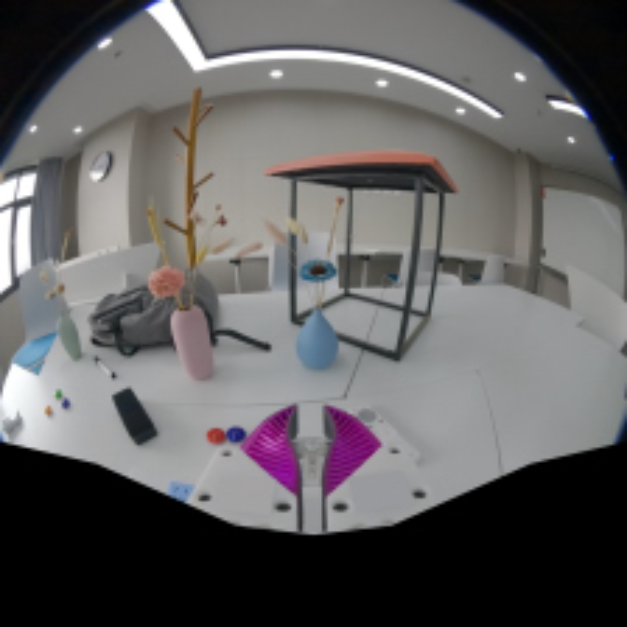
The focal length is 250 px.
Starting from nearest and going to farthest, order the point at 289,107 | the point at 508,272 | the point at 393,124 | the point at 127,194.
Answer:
the point at 127,194 < the point at 289,107 < the point at 393,124 < the point at 508,272

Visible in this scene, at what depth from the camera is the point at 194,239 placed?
1.051m

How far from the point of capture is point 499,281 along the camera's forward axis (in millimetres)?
2491

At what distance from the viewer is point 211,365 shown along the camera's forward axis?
0.482 m

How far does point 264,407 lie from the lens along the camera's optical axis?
1.361ft

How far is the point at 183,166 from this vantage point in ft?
6.730

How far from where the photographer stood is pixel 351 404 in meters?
0.421

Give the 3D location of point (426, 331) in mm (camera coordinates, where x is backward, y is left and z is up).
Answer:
(-698, -348, -59)

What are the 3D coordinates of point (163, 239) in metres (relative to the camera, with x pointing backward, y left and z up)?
(-2.346, 1.731, 0.845)

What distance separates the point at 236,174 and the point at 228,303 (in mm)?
2006

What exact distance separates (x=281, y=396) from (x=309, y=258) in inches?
45.96

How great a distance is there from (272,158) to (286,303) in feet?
6.835

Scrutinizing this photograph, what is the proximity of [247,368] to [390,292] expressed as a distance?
72.0 cm

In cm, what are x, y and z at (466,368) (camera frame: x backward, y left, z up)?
(-50.5, -37.2, -13.6)

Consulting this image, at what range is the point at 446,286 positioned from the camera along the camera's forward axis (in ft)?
3.836

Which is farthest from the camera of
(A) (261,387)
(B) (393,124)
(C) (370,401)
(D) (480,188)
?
(D) (480,188)

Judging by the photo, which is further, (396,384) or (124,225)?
(124,225)

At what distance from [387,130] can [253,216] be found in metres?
1.873

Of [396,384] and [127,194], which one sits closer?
[396,384]

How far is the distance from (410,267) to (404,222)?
2.509 meters

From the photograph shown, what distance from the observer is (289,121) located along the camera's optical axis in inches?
79.67

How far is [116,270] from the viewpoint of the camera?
1.207 metres

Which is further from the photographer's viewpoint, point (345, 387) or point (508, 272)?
point (508, 272)
